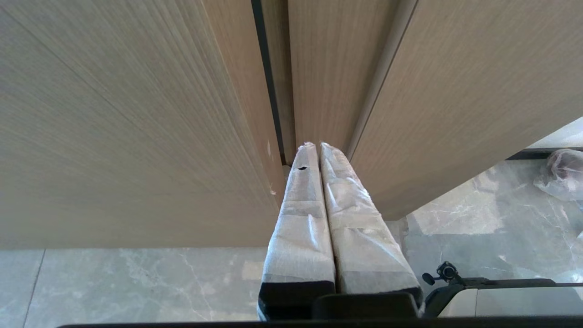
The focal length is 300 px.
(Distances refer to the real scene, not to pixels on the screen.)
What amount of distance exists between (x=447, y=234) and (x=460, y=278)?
0.18m

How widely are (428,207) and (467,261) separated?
141 millimetres

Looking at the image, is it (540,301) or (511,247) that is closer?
(540,301)

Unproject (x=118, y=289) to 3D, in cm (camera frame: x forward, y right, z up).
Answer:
(66.2, -38.9, -26.7)

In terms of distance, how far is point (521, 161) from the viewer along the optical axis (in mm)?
739

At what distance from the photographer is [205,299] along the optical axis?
0.65m

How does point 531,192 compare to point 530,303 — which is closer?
point 530,303

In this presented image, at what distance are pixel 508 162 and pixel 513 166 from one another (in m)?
0.01

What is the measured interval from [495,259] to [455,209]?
0.13 m

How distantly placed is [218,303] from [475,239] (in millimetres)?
592

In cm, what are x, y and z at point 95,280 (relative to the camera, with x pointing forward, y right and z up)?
(67.0, -44.4, -25.2)

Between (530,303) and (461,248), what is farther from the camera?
(461,248)

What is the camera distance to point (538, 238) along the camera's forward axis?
2.208 feet

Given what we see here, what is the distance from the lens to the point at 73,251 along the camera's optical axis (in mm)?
694

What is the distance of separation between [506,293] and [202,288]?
0.56 m

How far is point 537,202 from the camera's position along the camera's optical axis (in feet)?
2.30

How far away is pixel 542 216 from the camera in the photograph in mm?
690

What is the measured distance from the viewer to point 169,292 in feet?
2.16

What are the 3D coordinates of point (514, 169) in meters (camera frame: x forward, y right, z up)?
(0.730, 0.546, 0.000)

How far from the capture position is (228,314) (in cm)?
63.7

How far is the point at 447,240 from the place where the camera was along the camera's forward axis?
2.229 feet
